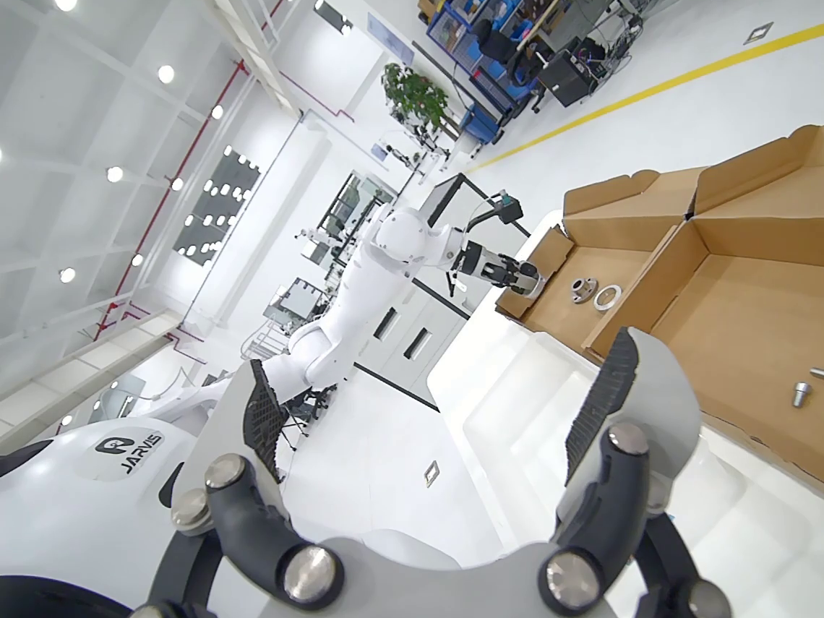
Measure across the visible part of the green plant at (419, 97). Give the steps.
Actual span ≈ 94.9 cm
Edge pixels: (383, 85), (446, 106)
Apparent span = sqrt((446 - 383)^2 + (106 - 85)^2) = 66 px
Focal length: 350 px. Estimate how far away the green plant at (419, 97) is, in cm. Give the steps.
Depth = focal length * actual span / apparent span = 350 * 94.9 / 66 = 503.3 cm
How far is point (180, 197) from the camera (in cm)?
504.3
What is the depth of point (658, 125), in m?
2.078
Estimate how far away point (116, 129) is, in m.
3.502
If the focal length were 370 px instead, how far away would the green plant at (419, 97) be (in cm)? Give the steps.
Depth = focal length * actual span / apparent span = 370 * 94.9 / 66 = 532.0 cm
